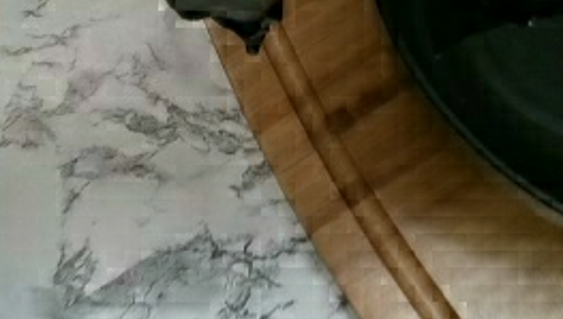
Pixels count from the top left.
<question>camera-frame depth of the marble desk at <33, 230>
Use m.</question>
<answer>0.235</answer>
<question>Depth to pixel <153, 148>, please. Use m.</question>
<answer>0.239</answer>
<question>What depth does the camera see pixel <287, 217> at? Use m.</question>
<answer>0.233</answer>
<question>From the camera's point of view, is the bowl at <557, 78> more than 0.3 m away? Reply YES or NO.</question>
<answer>NO</answer>
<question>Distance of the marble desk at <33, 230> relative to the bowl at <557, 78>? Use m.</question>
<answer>0.187</answer>
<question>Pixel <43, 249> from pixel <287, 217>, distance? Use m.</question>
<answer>0.089</answer>
